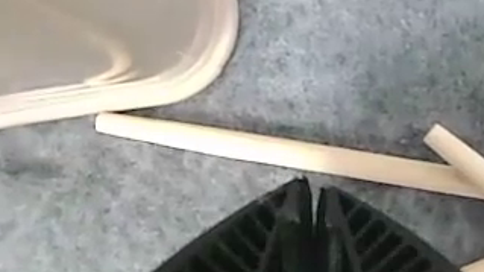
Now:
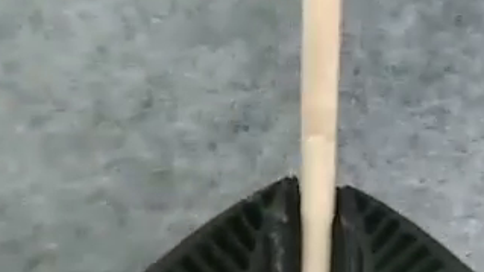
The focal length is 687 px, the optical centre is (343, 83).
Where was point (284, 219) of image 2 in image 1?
on the gripper
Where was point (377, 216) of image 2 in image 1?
on the gripper
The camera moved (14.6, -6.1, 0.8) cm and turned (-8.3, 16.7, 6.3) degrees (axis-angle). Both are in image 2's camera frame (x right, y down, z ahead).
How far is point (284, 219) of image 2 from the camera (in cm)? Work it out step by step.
Match in image 1: it moves with the camera, so can't triangulate
Estimated depth: about 11.5 cm
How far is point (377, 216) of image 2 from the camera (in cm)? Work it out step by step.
Match in image 1: it moves with the camera, so can't triangulate
Estimated depth: about 11.9 cm
